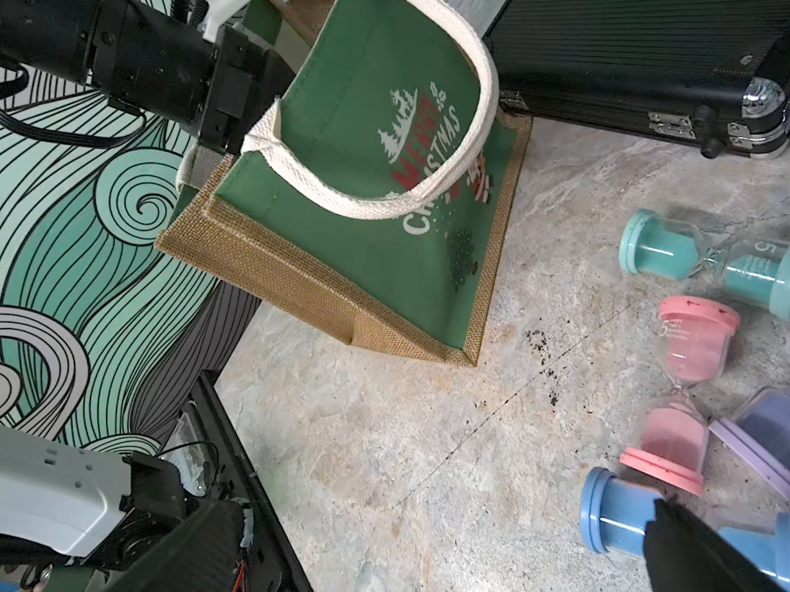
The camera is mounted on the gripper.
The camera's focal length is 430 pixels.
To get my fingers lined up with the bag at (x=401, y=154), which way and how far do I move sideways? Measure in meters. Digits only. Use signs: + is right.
-0.021
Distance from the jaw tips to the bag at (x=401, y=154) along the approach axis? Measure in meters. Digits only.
0.252
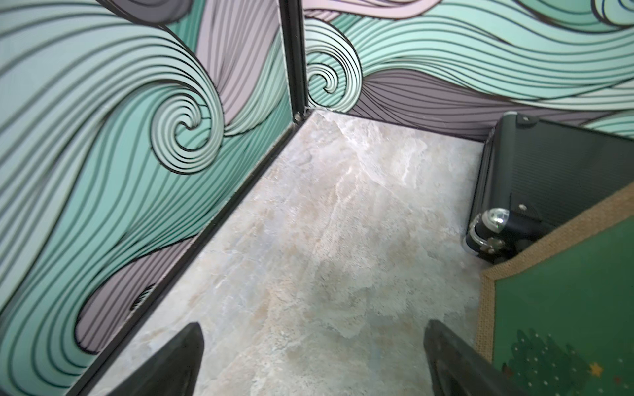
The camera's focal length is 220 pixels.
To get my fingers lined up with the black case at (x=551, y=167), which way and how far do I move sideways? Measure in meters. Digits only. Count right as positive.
+0.260
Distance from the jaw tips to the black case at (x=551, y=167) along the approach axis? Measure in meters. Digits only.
0.169
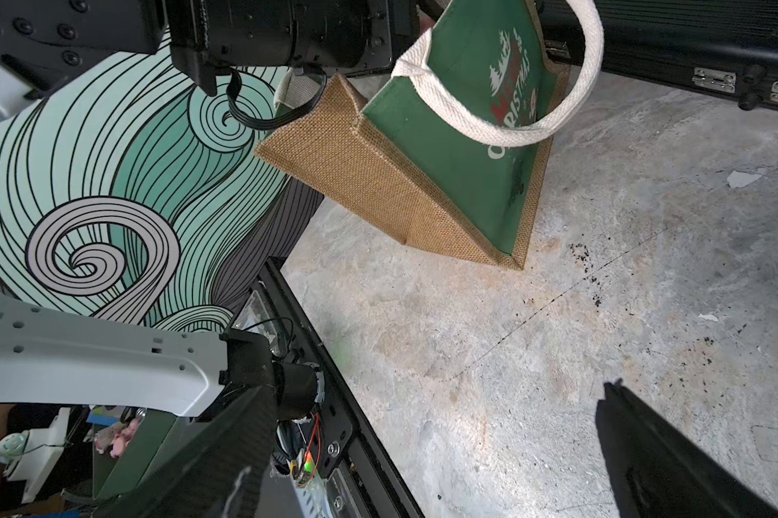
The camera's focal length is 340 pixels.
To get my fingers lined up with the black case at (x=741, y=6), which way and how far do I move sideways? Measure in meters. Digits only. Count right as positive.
+0.254
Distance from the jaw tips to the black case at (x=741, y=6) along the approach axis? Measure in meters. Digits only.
0.256
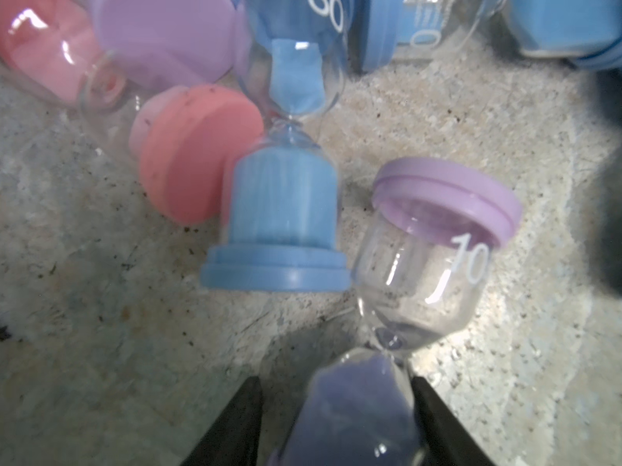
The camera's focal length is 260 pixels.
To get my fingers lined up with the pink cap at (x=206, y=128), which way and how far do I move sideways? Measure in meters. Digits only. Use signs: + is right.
-0.035
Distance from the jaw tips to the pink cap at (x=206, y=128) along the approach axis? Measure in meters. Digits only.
0.014
